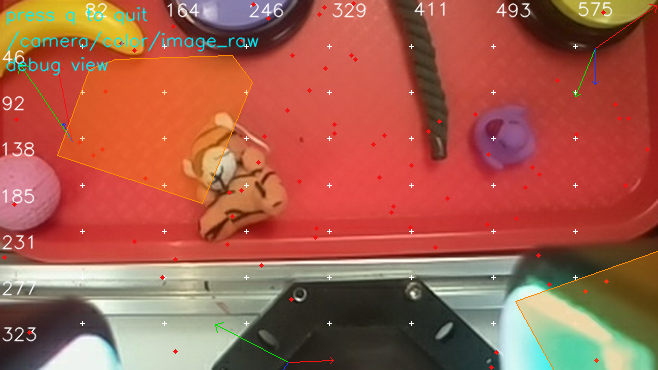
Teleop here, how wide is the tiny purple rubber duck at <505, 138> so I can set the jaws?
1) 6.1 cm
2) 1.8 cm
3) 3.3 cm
3) 3.3 cm
